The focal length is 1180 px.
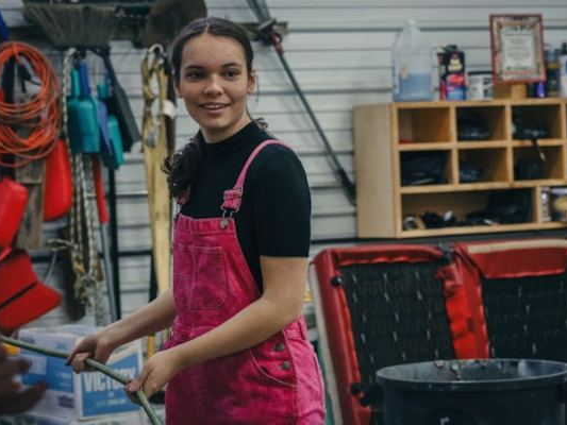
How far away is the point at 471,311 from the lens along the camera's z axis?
5.85 meters

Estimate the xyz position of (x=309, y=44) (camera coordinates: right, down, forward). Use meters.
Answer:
(0.15, -0.96, 6.74)

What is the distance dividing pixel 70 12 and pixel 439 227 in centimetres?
235

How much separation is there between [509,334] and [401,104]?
4.63ft

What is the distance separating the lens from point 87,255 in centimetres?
614

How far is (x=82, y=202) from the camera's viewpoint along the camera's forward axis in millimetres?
6094

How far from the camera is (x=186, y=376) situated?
2710 millimetres

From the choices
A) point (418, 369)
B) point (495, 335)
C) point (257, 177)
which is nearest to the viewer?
point (257, 177)

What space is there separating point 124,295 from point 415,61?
2.07m

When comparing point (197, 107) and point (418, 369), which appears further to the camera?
point (418, 369)

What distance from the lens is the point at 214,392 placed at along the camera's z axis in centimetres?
268

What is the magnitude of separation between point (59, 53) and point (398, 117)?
1985 mm

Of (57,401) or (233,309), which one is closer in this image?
(233,309)

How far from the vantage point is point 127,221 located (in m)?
6.34

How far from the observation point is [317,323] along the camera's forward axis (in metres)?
5.69

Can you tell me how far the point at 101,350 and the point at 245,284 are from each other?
0.41 meters

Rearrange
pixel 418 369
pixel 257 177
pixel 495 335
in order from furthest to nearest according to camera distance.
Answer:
pixel 495 335, pixel 418 369, pixel 257 177

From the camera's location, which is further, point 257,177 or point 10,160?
point 10,160

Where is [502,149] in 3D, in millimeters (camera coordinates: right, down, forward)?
(1270, -367, 6822)

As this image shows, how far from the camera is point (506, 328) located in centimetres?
592

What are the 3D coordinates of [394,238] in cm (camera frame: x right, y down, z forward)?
(61, 14, 652)

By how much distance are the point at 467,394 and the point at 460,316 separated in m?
1.56

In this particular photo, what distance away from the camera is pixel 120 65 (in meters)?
6.34
